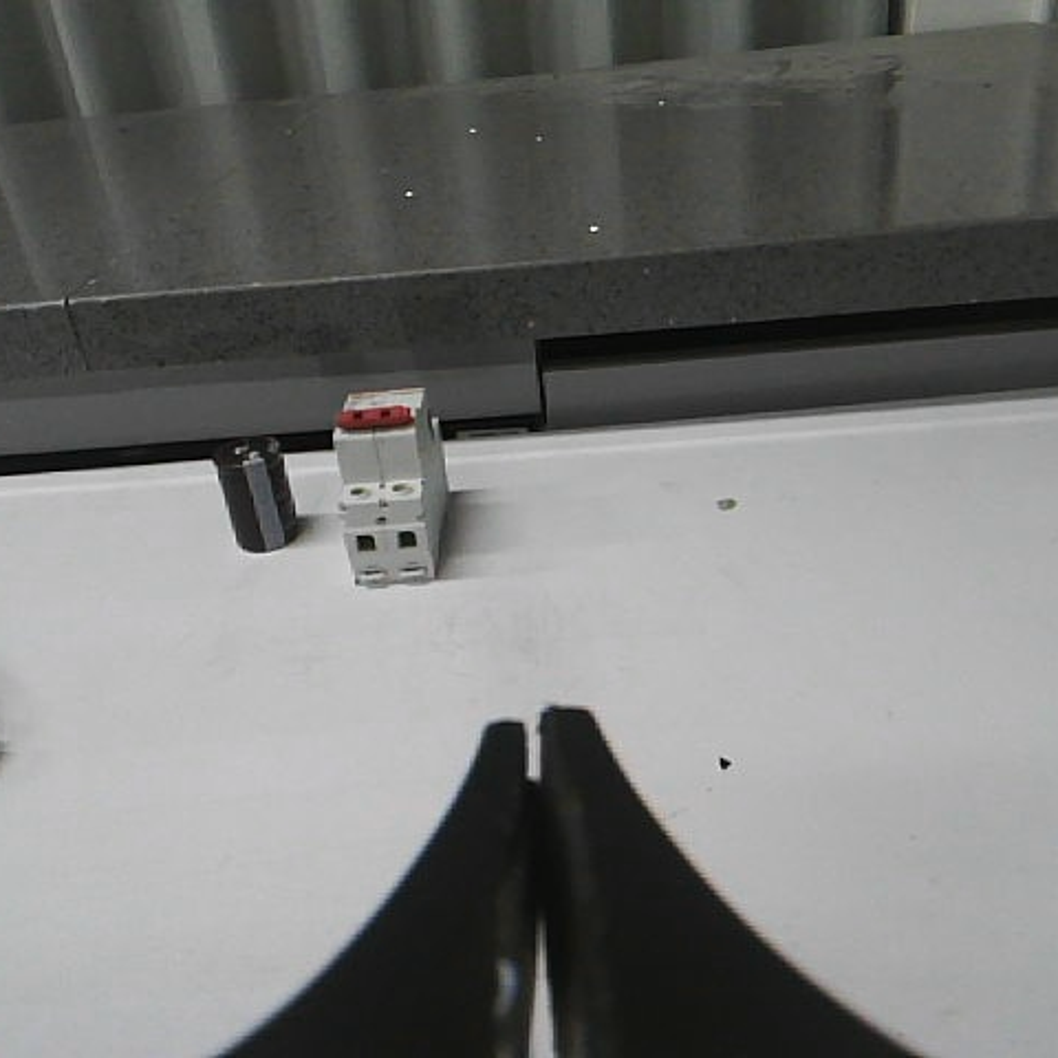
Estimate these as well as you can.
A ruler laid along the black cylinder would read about 52 mm.
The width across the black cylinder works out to 27 mm.
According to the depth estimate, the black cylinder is 481 mm from the camera.
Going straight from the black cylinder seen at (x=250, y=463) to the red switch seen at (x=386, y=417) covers 73 mm.
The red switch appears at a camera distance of 452 mm.
